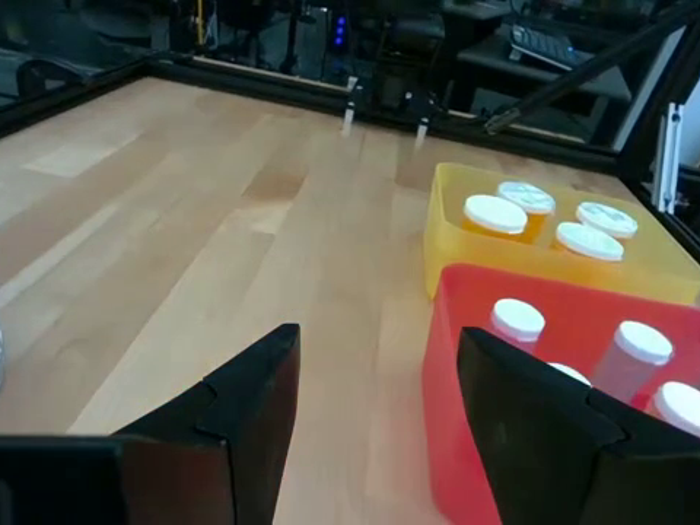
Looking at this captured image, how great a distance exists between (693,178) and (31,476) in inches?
33.85

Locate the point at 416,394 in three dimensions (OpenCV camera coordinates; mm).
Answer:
(39, 78, 279)

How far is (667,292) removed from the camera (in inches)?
12.47

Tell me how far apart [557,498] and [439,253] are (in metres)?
0.27

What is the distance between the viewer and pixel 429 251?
371 millimetres

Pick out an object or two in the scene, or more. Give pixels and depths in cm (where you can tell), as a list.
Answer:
- red bin [465, 299]: 28.0 cm
- yellow bin [451, 218]

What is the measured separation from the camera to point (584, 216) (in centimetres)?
37.4

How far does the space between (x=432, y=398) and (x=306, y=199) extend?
0.856ft

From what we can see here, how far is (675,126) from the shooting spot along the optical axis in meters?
0.63

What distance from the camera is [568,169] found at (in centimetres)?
69.5

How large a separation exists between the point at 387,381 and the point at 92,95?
52.7cm

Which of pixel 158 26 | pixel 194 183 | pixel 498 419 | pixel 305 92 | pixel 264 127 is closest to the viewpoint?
pixel 498 419

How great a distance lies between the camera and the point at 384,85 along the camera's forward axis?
0.68 metres

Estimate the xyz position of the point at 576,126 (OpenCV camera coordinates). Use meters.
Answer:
(0.485, -0.292, 1.021)

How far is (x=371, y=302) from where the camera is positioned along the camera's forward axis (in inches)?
13.50

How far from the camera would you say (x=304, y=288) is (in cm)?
34.3

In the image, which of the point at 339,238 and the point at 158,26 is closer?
the point at 339,238

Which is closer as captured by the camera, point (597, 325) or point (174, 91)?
point (597, 325)
